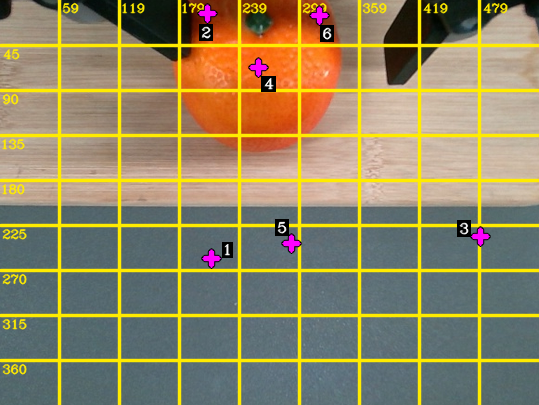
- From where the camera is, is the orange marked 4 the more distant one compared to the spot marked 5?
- No.
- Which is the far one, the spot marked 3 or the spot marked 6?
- The spot marked 3.
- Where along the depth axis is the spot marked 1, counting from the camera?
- Around 7 inches.
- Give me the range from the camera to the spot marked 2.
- Around 5 inches.
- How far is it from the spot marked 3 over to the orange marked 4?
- Around 6 inches.
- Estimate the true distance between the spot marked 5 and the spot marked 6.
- Around 4 inches.
